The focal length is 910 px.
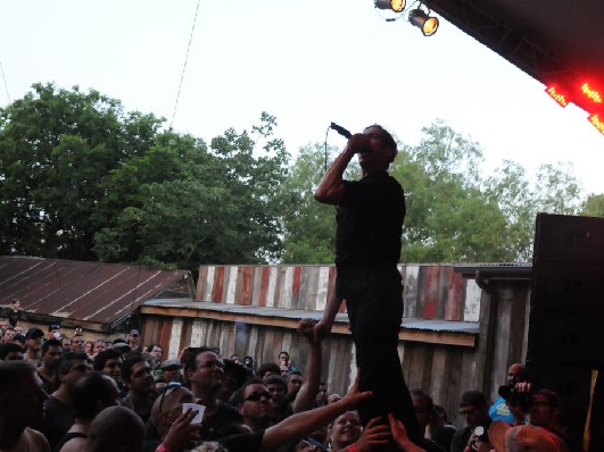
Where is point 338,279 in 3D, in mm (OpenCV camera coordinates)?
(179, 266, 4499)

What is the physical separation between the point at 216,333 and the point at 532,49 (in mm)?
11787

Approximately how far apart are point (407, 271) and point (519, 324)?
158 inches

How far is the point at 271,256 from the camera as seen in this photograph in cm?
3243

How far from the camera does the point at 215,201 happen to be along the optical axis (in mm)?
30203

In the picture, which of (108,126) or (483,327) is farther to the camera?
(108,126)

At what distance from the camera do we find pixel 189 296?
2556 cm

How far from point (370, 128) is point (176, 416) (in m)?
1.91

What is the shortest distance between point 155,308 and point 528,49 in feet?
47.9

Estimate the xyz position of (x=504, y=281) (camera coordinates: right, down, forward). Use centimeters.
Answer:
(284, 77, 1283)

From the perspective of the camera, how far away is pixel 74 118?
4073 cm

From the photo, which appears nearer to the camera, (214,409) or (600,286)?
(214,409)

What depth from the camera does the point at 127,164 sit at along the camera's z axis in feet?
129

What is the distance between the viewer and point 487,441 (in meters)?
5.35

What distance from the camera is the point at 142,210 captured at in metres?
33.7

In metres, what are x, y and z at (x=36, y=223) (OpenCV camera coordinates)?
(-11.82, -0.13, 40.58)

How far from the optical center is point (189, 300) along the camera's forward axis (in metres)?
24.9

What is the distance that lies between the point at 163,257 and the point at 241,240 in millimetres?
3709

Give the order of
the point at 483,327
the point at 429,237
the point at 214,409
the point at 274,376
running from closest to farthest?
the point at 214,409 < the point at 274,376 < the point at 483,327 < the point at 429,237

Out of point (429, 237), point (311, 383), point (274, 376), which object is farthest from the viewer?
point (429, 237)

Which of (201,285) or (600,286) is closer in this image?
(600,286)

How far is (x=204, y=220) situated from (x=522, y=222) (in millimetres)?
16562

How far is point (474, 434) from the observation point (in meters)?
5.63
